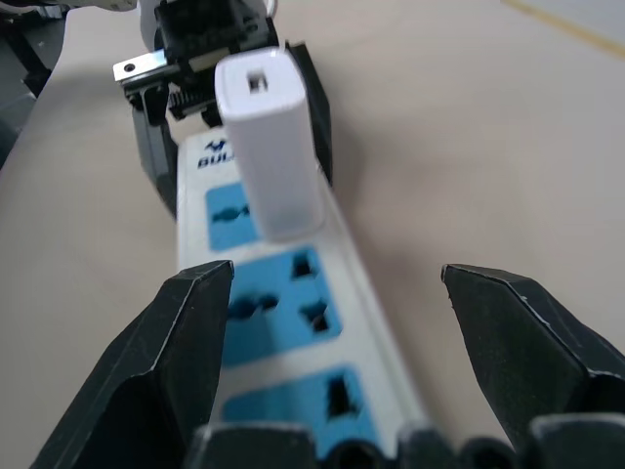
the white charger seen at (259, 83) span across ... 2.1 centimeters
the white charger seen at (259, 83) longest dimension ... 5.6 centimeters
